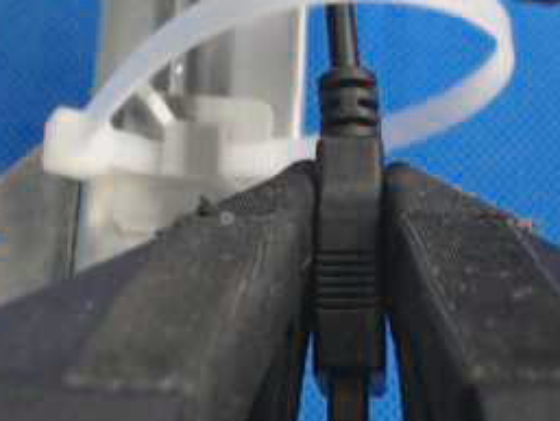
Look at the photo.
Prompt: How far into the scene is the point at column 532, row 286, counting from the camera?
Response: 99 millimetres

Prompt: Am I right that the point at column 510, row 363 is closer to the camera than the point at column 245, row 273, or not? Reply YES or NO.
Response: YES

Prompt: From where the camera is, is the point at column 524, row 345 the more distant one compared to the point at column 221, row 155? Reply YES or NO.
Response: NO

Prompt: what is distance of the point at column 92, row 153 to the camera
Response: 176 millimetres

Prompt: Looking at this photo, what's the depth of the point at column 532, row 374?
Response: 77 millimetres

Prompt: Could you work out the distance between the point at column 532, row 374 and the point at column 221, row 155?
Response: 108 millimetres

